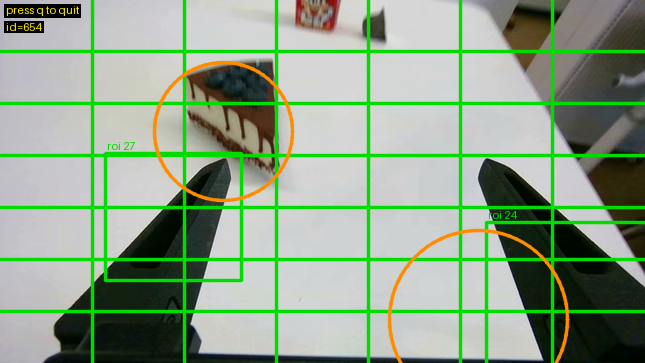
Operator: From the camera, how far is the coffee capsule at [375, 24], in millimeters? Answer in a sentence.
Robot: Measured from the camera, the coffee capsule at [375, 24] is 424 mm away.
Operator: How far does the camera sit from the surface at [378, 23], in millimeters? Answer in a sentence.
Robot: The surface at [378, 23] sits 422 mm from the camera.
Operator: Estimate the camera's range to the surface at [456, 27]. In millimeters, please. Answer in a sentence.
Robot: By my estimate, the surface at [456, 27] is 520 mm from the camera.
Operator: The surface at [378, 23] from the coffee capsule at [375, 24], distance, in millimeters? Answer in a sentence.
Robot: The surface at [378, 23] and the coffee capsule at [375, 24] sit about 5 mm from each other.
